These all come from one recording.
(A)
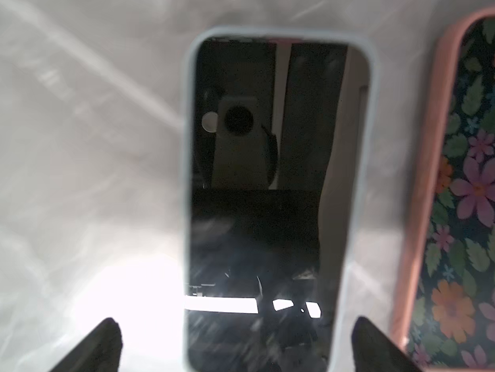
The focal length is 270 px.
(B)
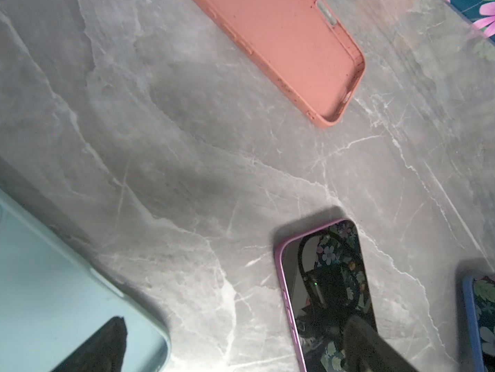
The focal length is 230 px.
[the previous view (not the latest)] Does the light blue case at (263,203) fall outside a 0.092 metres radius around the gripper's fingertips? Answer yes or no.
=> no
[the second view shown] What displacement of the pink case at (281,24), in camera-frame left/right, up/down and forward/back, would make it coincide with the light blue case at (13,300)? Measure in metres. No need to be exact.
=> 0.14 metres left, 0.17 metres down, 0.06 metres back
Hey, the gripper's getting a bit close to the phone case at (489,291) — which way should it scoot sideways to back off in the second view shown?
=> left
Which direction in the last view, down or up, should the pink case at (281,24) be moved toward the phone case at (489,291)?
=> down
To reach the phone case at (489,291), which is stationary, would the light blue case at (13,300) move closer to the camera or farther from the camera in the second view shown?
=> farther
